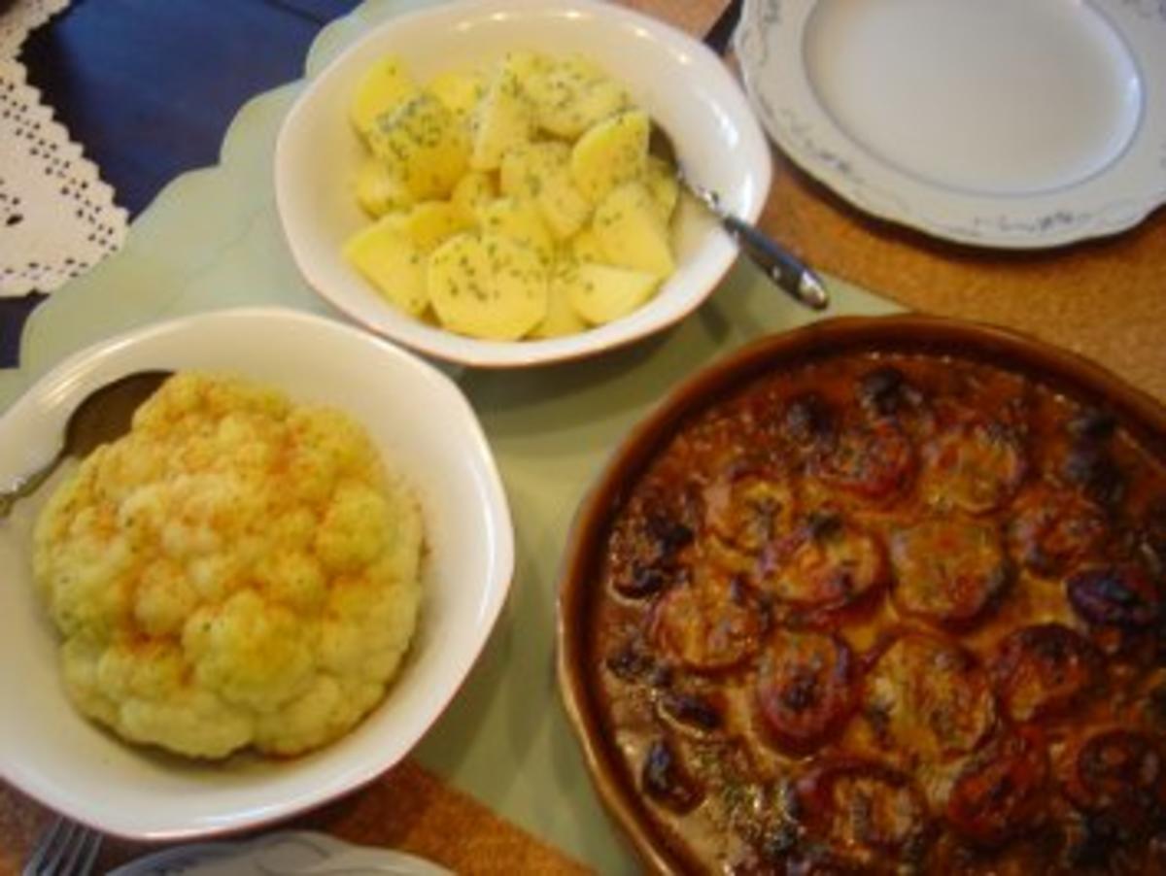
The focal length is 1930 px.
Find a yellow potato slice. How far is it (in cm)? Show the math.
Pixel: (488, 286)
Edge pixels: (429, 264), (546, 309)
Apparent size = sqrt((546 - 429)^2 + (309 - 264)^2) = 125 px
True size: about 5.8 cm
Depth = focal length * true size / apparent size = 1930 * 5.8 / 125 = 89.6 cm
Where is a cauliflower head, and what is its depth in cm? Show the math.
Pixel: (232, 572)
Edge pixels: (53, 621), (418, 516)
Apparent size = sqrt((418 - 53)^2 + (621 - 516)^2) = 380 px
True size: about 15.2 cm
Depth = focal length * true size / apparent size = 1930 * 15.2 / 380 = 77.2 cm
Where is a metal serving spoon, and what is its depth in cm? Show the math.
Pixel: (748, 233)
Edge pixels: (648, 140), (823, 308)
Apparent size = sqrt((823 - 648)^2 + (308 - 140)^2) = 243 px
True size: about 11.0 cm
Depth = focal length * true size / apparent size = 1930 * 11.0 / 243 = 87.4 cm
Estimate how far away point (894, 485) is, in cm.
82.5
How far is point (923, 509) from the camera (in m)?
0.826
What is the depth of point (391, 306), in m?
0.900
